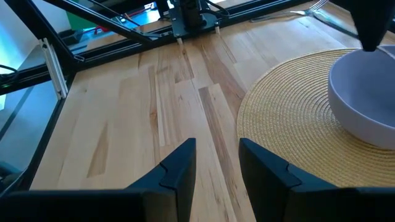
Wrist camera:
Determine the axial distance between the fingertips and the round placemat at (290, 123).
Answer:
I'd say 18 cm.
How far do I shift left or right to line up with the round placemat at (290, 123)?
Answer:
12 cm right to line up with the round placemat at (290, 123).
